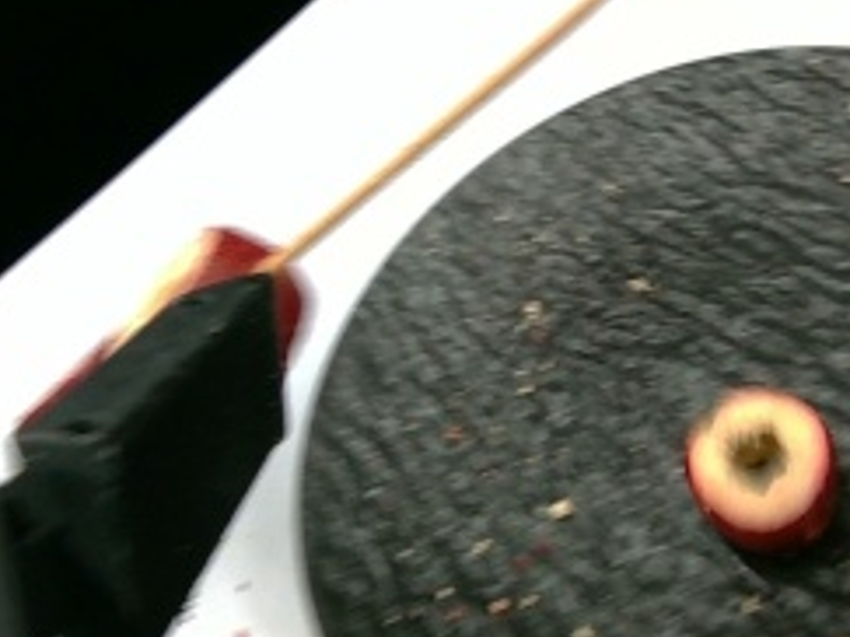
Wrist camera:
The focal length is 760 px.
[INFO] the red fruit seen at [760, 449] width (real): 2.8 cm
